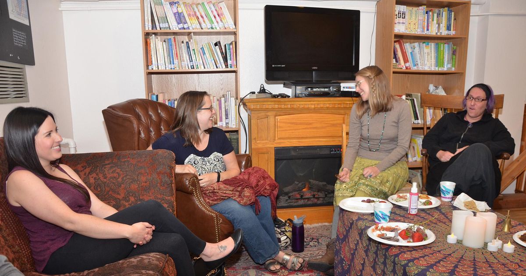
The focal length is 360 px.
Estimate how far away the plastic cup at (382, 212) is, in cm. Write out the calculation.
Edge pixels: (382, 201), (382, 223)
Real size ≈ 9.0 cm
Apparent size = 223 - 201 = 22 px
Distance = focal length * real size / apparent size = 360 * 9.0 / 22 = 147.3 cm
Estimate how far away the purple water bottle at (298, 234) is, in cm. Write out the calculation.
Edge pixels: (298, 217), (298, 252)
Real size ≈ 23.8 cm
Apparent size = 252 - 217 = 35 px
Distance = focal length * real size / apparent size = 360 * 23.8 / 35 = 244.8 cm
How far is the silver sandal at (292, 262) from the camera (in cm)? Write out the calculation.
Edge pixels: (281, 258), (304, 267)
Real size ≈ 14.5 cm
Apparent size = sqrt((304 - 281)^2 + (267 - 258)^2) = 25 px
Distance = focal length * real size / apparent size = 360 * 14.5 / 25 = 208.8 cm
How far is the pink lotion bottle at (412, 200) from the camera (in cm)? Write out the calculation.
Edge pixels: (414, 182), (412, 214)
Real size ≈ 14.4 cm
Apparent size = sqrt((414 - 412)^2 + (214 - 182)^2) = 32 px
Distance = focal length * real size / apparent size = 360 * 14.4 / 32 = 162.0 cm
